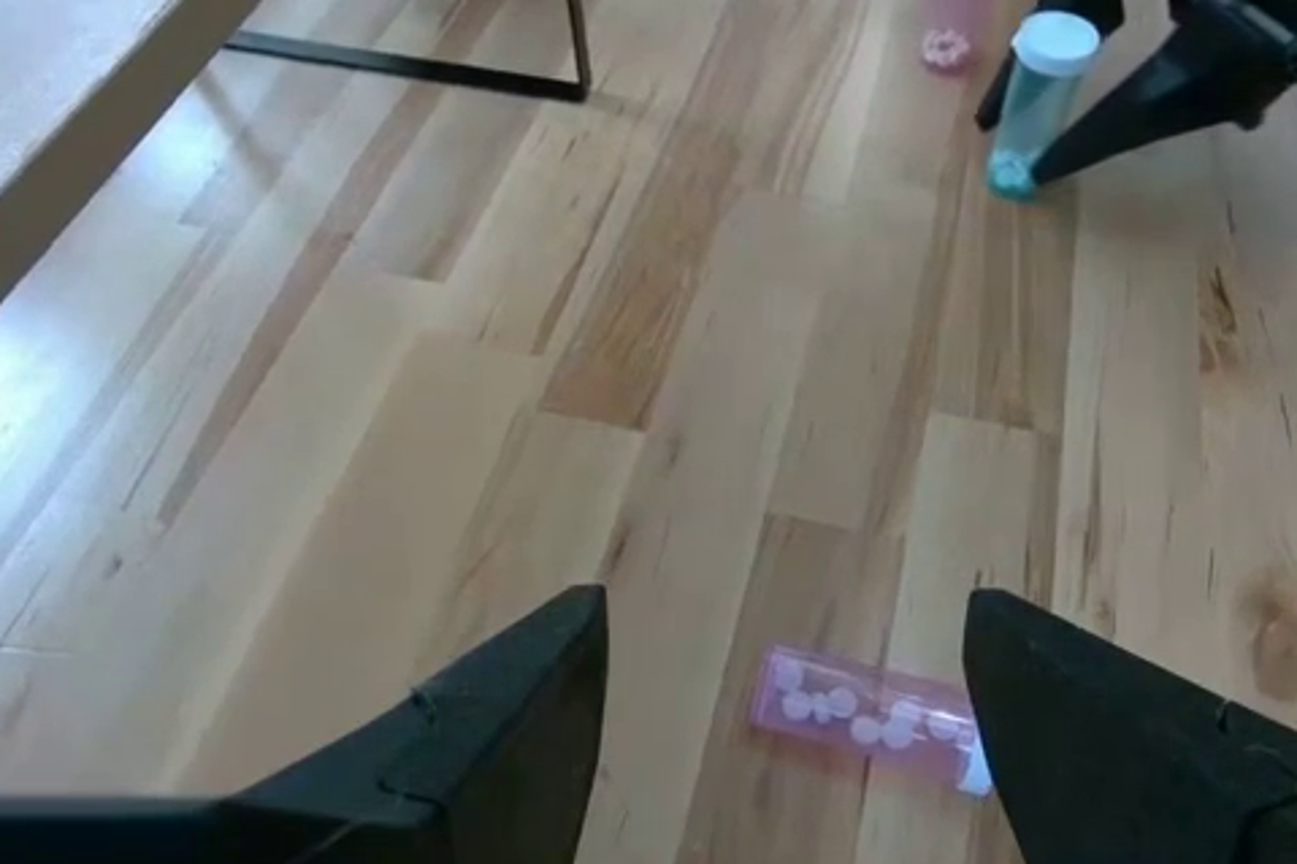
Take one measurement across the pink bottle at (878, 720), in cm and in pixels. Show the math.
Physical span ≈ 2.4 cm
Opposite edges: (868, 754), (895, 672)
Span in the image = √((895 − 868)² + (754 − 672)²) = 86 px
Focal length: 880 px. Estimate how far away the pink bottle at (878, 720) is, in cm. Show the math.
Distance = focal length × physical span ÷ span in the image = 880 × 2.4 ÷ 86 = 24.6 cm
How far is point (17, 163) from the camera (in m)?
0.140
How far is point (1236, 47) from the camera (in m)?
0.286
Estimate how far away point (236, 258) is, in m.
0.329
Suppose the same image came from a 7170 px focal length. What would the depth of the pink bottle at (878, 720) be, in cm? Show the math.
Distance = focal length × physical span ÷ span in the image = 7170 × 2.4 ÷ 86 = 200.1 cm
